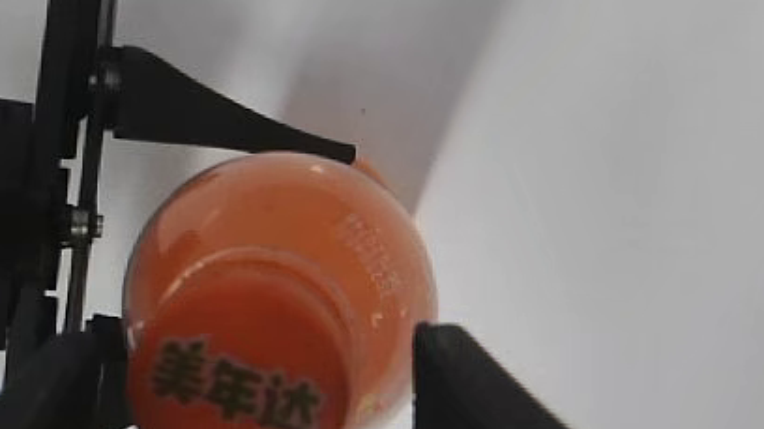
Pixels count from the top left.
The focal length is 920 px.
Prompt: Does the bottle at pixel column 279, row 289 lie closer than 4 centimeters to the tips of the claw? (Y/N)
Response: Y.

